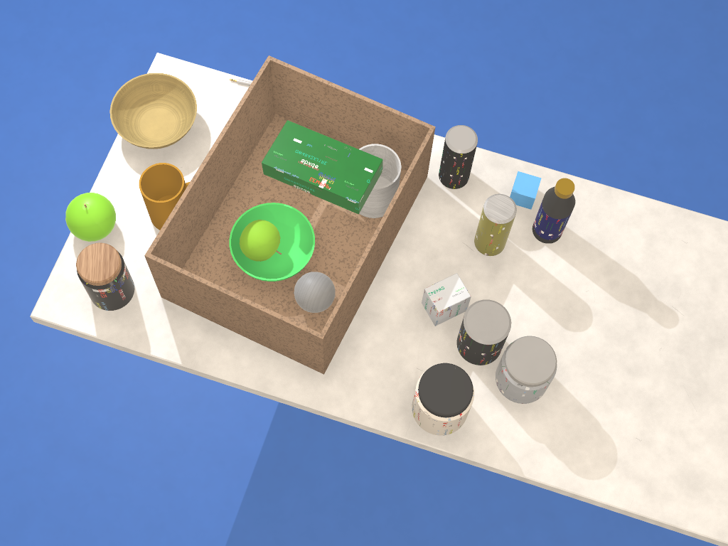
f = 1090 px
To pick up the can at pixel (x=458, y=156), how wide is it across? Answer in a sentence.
I'd estimate 5 cm.
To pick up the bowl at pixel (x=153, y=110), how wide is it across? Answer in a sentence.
I'd estimate 15 cm.
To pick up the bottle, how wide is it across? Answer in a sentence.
I'd estimate 5 cm.
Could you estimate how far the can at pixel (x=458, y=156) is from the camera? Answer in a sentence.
It's 177 cm away.
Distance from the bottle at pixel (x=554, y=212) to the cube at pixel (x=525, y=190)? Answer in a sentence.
My estimate is 11 cm.
